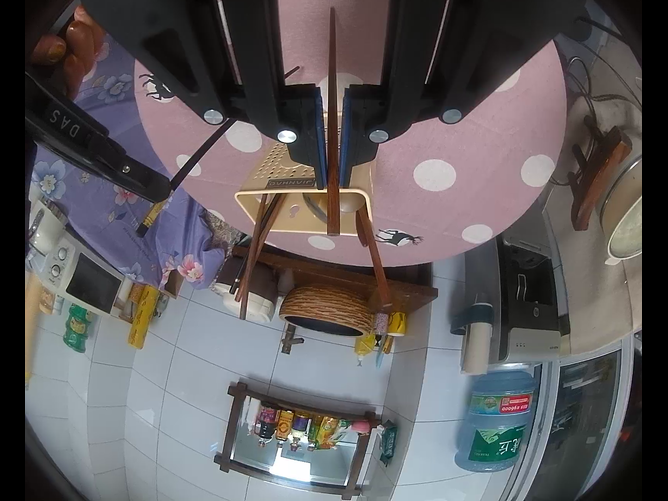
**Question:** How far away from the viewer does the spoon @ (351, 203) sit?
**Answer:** The spoon @ (351, 203) appears at a camera distance of 20.5 cm.

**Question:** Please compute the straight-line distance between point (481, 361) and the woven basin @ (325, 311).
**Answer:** Point (481, 361) and the woven basin @ (325, 311) are 55.3 cm apart.

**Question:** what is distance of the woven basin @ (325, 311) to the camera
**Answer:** By my estimate, the woven basin @ (325, 311) is 79.4 cm from the camera.

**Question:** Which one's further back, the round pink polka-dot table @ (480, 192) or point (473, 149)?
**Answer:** In this photo, of the round pink polka-dot table @ (480, 192) and point (473, 149), the more distant one is the round pink polka-dot table @ (480, 192).

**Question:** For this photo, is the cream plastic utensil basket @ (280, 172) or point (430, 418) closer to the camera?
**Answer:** Of the cream plastic utensil basket @ (280, 172) and point (430, 418), the shallower in depth is the cream plastic utensil basket @ (280, 172).

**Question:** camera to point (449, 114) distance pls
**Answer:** Point (449, 114) is at a depth of 6.3 cm.

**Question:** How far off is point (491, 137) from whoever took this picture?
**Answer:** In this image, the depth of point (491, 137) is roughly 24.9 cm.

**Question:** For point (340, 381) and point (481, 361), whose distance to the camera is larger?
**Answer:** Ranking point (340, 381) and point (481, 361) by depth, the farther comes out as point (340, 381).

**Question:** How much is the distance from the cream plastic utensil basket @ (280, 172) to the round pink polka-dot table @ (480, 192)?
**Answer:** The direct distance between the cream plastic utensil basket @ (280, 172) and the round pink polka-dot table @ (480, 192) works out to 32.3 cm.

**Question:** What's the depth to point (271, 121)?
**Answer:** In this image, the depth of point (271, 121) is roughly 6.9 cm.

